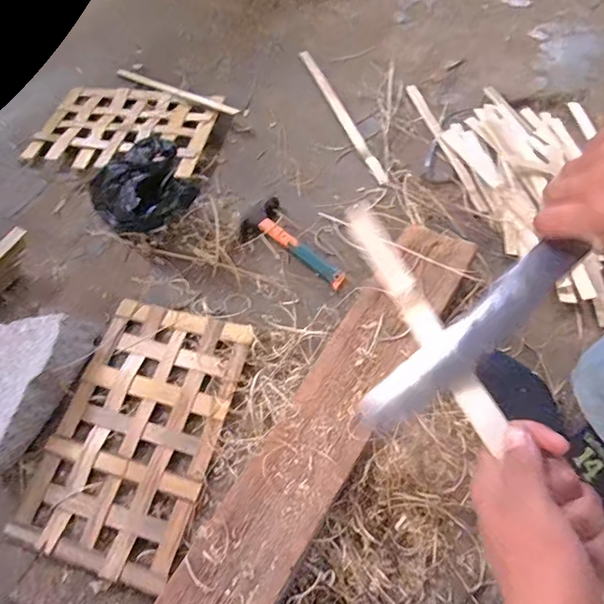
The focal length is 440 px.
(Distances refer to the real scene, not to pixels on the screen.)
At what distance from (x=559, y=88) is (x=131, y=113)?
2.907 feet

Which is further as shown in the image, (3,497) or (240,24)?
(240,24)

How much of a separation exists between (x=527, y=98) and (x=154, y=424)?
0.960 meters

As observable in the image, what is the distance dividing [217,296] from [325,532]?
369 millimetres

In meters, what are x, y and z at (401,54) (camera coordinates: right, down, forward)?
(0.220, -0.544, 0.964)

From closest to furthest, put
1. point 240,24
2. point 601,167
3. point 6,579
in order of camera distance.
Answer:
point 601,167, point 6,579, point 240,24

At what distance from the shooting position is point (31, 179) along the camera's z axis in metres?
0.835

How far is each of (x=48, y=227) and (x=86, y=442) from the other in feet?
1.313

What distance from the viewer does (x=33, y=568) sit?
1.788 feet

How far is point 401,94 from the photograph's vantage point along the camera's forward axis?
0.902 m

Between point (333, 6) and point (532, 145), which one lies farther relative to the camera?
point (333, 6)

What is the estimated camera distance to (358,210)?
762 millimetres

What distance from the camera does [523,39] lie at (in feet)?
3.249

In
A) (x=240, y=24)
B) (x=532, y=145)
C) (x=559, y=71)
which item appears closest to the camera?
(x=532, y=145)

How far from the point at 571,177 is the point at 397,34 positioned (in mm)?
858

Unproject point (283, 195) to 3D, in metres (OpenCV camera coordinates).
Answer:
(-0.034, -0.191, 0.785)

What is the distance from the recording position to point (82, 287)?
73.1 cm

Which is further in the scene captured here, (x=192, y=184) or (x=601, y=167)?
(x=192, y=184)

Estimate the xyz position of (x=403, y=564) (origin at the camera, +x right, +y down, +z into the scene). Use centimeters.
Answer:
(12.0, 31.2, 52.0)

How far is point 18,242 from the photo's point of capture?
2.373ft

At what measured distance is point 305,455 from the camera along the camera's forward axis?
0.543m

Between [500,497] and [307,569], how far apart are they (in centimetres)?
35.3

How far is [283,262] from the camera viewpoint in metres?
0.723
